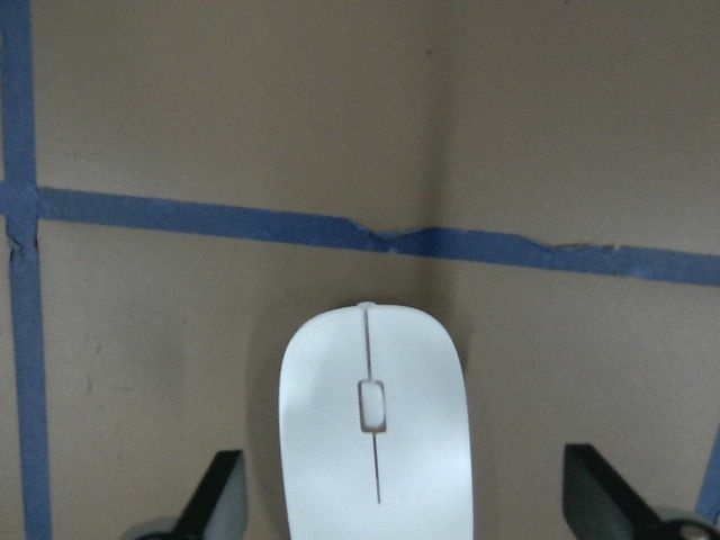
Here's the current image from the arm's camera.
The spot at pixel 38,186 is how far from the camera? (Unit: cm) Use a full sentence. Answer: The distance between the lens and the spot at pixel 38,186 is 16.1 cm.
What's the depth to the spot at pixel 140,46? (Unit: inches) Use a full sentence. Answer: The spot at pixel 140,46 lies at roughly 6.0 in from the camera.
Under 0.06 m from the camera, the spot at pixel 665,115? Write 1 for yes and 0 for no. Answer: 0
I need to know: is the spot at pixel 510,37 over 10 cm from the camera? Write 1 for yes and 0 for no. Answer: 1
